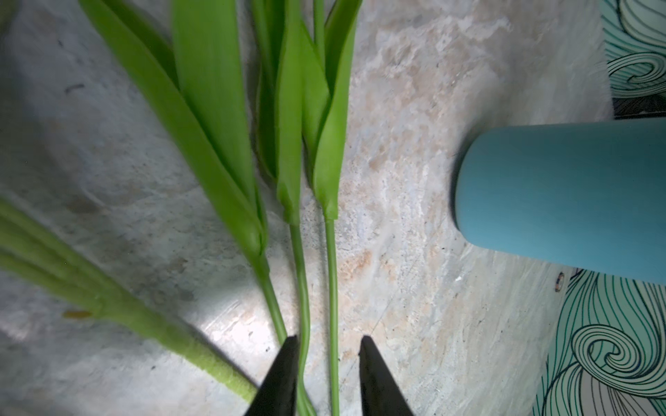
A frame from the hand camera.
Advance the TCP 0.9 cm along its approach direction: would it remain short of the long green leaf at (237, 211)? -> Yep
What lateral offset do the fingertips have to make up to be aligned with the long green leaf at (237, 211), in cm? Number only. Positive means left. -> +3.6
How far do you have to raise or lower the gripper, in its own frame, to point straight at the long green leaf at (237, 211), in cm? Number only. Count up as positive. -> +4.6
